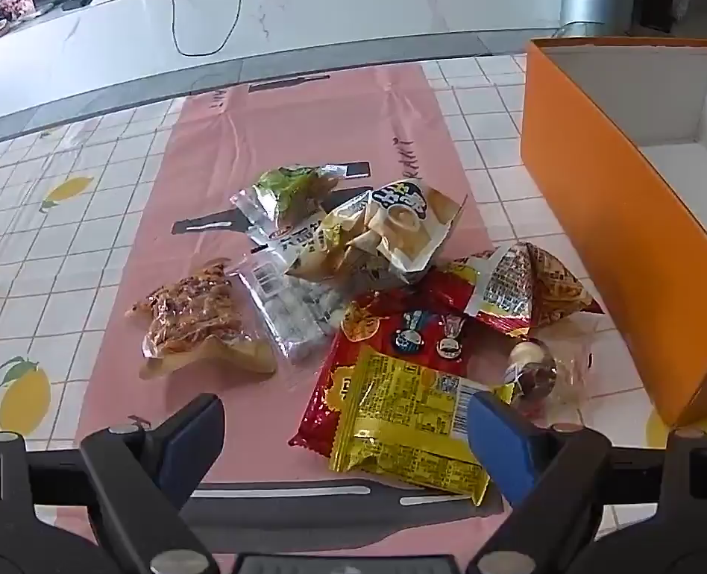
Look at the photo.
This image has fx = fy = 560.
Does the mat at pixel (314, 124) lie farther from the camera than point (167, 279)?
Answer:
Yes.
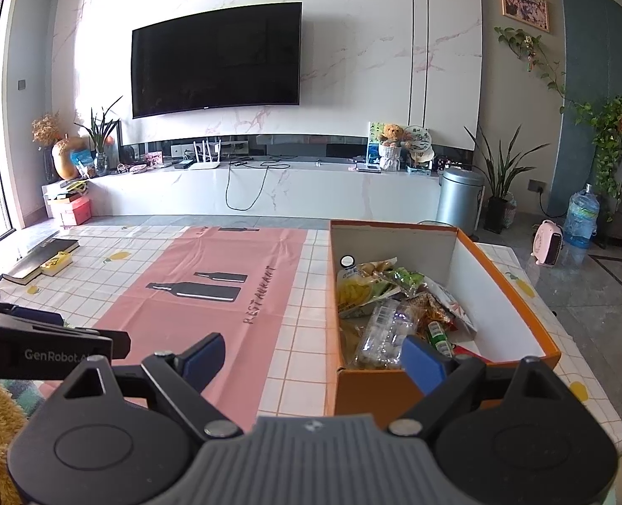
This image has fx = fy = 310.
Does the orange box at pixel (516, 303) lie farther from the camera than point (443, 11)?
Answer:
No.
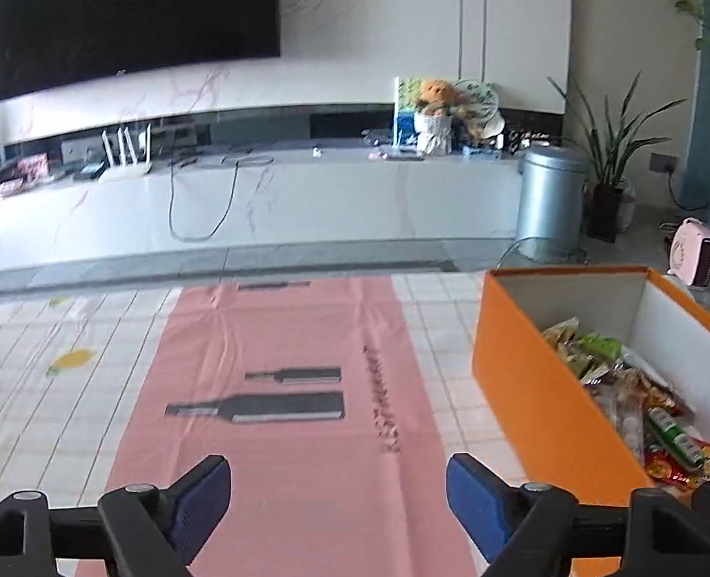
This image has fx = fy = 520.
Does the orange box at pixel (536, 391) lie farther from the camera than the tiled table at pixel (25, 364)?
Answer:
No.
